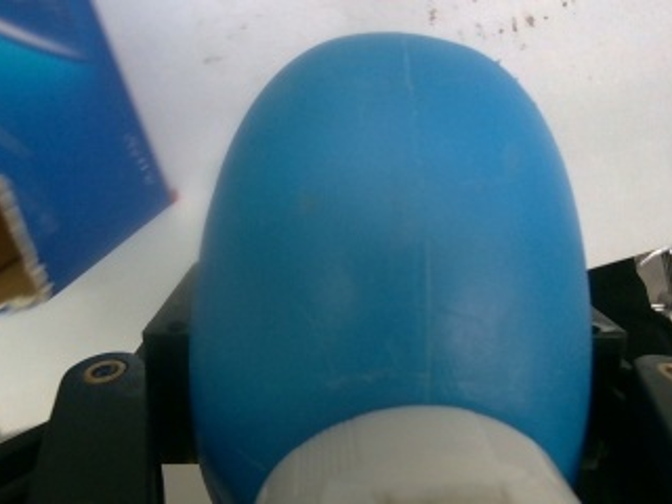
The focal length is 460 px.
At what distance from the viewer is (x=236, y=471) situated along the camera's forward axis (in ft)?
0.213

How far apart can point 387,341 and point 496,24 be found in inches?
11.74

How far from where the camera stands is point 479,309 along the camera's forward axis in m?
0.063

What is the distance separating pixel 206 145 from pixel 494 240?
0.900 ft

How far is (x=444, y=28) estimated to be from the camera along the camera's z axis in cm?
29.3

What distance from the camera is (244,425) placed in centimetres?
6.4

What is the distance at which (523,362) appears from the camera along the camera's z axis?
0.065 m

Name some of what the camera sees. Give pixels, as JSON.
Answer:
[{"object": "ribbed white cap", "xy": [410, 465]}]

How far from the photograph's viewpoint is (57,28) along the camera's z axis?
0.222 m

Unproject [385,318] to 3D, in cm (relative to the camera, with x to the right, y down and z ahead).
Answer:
(0.7, 0.9, 6.1)

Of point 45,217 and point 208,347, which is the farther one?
point 45,217

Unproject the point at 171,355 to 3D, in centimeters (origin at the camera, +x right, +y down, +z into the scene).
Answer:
(-2.8, 1.8, 7.7)

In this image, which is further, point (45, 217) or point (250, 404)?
point (45, 217)

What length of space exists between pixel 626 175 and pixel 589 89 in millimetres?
69

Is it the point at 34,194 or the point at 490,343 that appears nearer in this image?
the point at 490,343

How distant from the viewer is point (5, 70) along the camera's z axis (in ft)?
0.567

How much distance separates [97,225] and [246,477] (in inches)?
7.28

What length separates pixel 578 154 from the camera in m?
0.326
